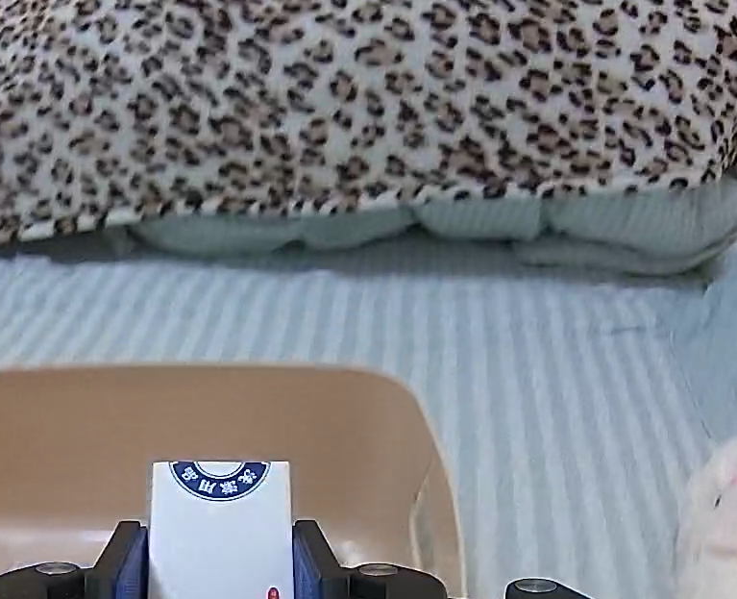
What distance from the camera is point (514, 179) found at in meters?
0.680

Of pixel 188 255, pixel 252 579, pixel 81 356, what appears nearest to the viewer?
pixel 252 579

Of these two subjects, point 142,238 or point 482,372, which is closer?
point 482,372

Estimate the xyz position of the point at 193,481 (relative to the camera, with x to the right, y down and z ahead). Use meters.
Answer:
(-0.031, 0.032, 0.122)

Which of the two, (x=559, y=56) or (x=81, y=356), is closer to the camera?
(x=81, y=356)

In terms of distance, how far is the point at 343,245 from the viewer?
0.775m

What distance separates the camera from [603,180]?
26.19 inches

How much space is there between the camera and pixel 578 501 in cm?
44.6

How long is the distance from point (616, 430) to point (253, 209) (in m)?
0.400

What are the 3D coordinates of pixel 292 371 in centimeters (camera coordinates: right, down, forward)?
(-4.0, 3.8, 37.6)

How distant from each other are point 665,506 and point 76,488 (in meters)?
0.384

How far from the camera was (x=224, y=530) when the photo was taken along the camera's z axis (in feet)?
0.386

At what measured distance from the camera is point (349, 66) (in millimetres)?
645

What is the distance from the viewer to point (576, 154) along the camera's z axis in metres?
0.663

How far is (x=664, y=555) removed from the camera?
406 mm

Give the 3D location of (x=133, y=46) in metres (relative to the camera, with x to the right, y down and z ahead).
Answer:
(-0.218, -0.252, 0.646)

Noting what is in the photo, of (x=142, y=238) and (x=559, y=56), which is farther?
(x=142, y=238)

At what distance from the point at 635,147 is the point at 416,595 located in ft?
2.107

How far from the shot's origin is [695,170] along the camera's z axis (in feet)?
2.122

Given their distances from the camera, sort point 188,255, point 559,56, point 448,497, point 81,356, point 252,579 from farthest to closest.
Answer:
point 188,255
point 559,56
point 81,356
point 448,497
point 252,579

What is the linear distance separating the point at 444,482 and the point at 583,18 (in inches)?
20.16

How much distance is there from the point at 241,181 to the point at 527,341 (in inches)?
12.17

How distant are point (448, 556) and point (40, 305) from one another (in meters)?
0.521
